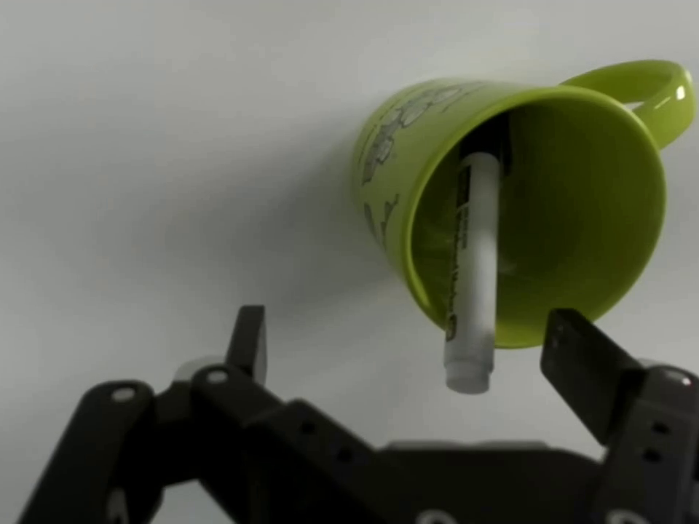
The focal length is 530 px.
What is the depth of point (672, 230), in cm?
27.9
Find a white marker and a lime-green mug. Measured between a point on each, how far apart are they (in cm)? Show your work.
White marker: pixel (472, 299), depth ≈ 16.7 cm
Lime-green mug: pixel (582, 191), depth ≈ 19.5 cm
Gap across the image ≈ 6.2 cm
Depth gap = 19.5 - 16.7 = 2.8 cm
Distance = √(gap across the image² + depth gap²) = √(6.2² + 2.8²) = 6.8 cm
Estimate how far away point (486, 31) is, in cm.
23.2
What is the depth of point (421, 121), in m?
0.178
